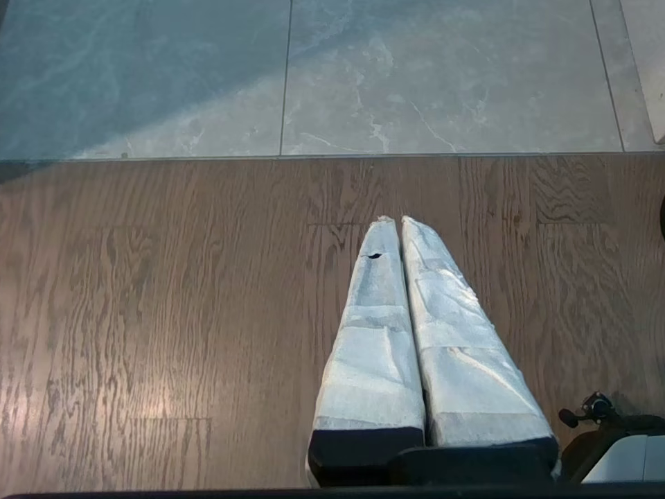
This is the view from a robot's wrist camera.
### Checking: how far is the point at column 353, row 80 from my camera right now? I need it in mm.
875 mm.

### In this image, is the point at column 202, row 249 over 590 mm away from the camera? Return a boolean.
True

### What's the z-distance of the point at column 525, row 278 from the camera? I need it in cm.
71.2 cm.

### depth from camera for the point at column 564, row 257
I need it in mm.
718 mm.

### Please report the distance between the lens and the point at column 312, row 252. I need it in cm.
75.8 cm.

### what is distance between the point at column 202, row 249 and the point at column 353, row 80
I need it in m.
0.431 m.

